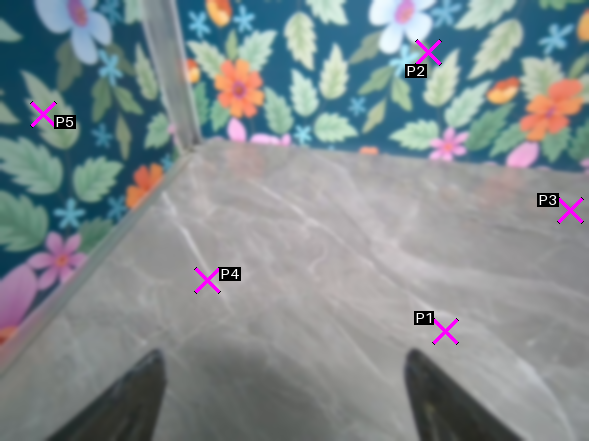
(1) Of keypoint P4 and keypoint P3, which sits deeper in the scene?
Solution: Keypoint P3
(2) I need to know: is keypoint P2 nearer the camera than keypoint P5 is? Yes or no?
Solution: No
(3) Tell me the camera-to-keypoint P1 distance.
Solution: 20.2 centimeters
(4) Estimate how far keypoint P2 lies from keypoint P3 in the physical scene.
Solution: 27.5 centimeters
